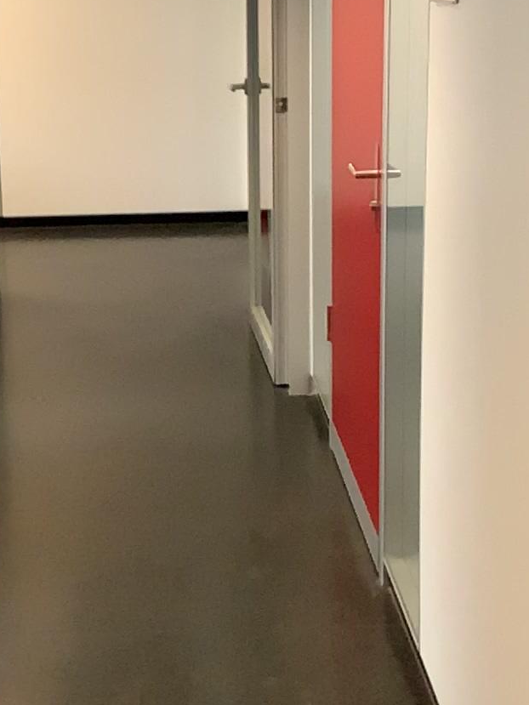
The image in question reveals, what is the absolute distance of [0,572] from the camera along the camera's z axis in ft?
11.8

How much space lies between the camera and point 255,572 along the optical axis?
3607 mm

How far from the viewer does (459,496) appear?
2.58 meters

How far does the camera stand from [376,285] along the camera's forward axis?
341 cm

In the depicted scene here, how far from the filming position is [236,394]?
4927 millimetres

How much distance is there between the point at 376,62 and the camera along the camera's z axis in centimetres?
337
